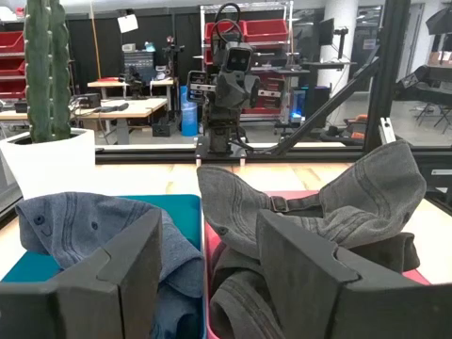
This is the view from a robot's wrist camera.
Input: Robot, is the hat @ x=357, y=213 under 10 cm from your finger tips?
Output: No.
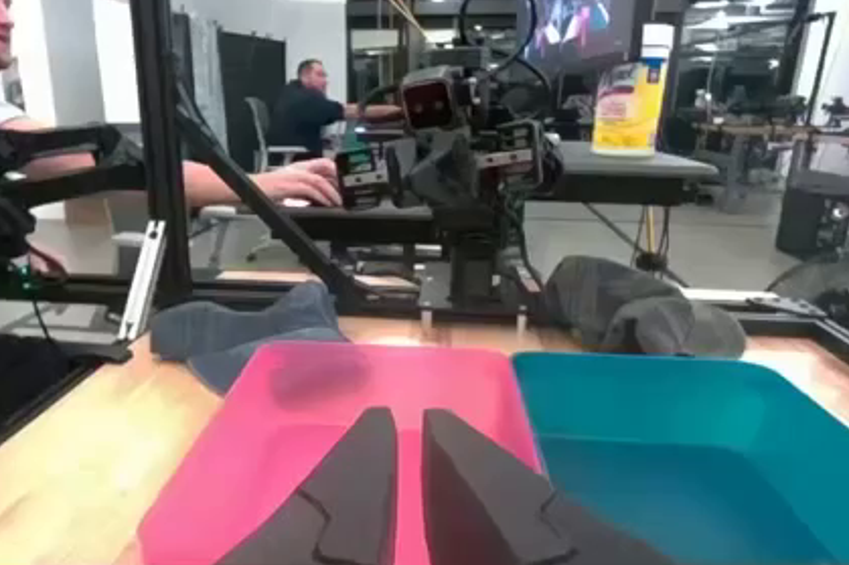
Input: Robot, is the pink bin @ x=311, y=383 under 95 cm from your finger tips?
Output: Yes.
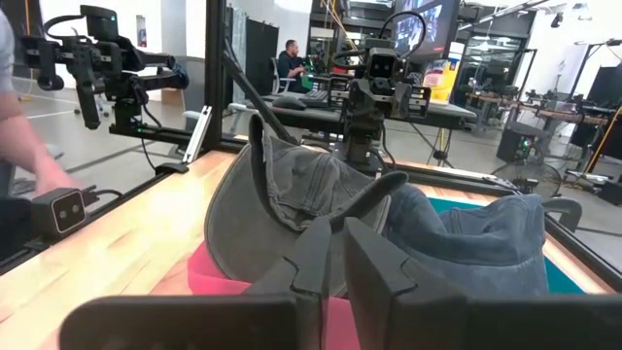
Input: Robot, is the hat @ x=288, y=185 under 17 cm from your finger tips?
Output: No.
